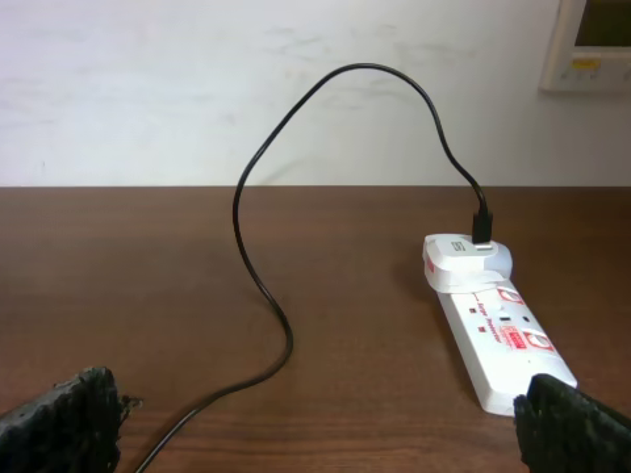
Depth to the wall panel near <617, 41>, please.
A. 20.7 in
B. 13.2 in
A
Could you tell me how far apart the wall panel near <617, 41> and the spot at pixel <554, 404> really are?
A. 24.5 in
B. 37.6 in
A
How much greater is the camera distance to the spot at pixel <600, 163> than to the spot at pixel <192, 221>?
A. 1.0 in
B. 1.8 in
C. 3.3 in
C
